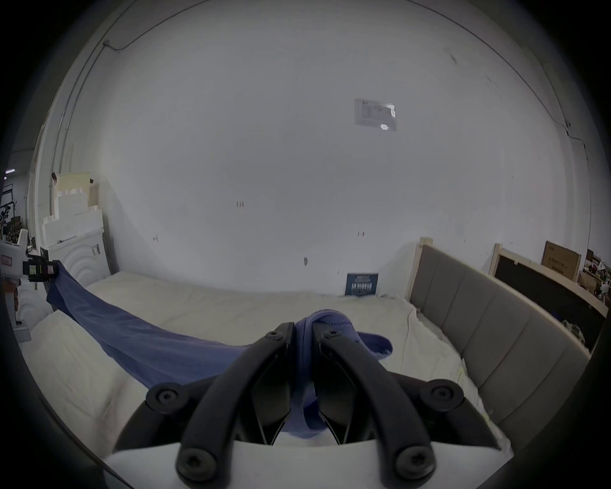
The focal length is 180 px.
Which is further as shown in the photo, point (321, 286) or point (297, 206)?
point (321, 286)

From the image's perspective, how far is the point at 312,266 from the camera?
0.920m

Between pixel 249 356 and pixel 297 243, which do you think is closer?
pixel 249 356

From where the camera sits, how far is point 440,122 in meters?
0.694

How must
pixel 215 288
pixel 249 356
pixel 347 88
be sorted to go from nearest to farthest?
pixel 249 356
pixel 347 88
pixel 215 288

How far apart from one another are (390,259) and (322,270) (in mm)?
377

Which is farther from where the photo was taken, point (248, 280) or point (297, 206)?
point (248, 280)

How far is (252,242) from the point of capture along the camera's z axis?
89.7 cm

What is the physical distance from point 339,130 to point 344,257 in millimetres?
636

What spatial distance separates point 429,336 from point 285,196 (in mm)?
857

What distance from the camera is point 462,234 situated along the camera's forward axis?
852 millimetres

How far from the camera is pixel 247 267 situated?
929 mm

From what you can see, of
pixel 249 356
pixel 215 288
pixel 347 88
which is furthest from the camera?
pixel 215 288

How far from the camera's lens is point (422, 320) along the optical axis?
0.615 m

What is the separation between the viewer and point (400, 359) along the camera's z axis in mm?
456

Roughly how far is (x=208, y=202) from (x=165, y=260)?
1.694 ft

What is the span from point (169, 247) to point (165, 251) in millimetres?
57

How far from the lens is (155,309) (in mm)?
615

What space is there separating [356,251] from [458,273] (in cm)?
49.8

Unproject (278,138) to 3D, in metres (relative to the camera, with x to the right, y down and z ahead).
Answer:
(-0.131, -0.511, 0.771)

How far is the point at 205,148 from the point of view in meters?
0.781

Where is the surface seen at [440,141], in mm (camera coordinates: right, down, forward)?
(764, -585, 727)

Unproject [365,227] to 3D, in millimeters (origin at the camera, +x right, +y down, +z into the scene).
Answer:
(298, -86, 866)
